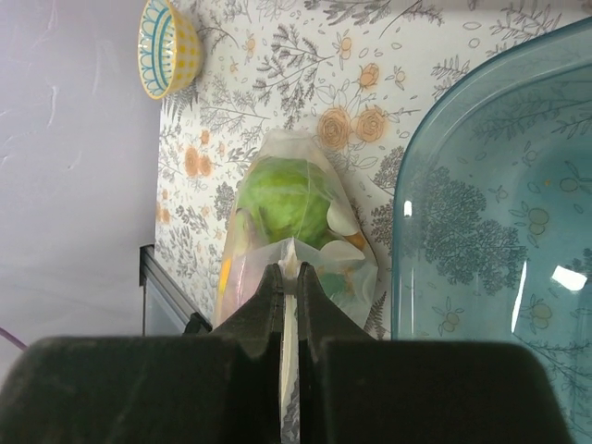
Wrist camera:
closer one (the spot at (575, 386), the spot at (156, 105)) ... The spot at (575, 386)
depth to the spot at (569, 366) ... 8.6 inches
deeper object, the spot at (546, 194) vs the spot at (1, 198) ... The spot at (1, 198)
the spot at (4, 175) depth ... 20.6 inches
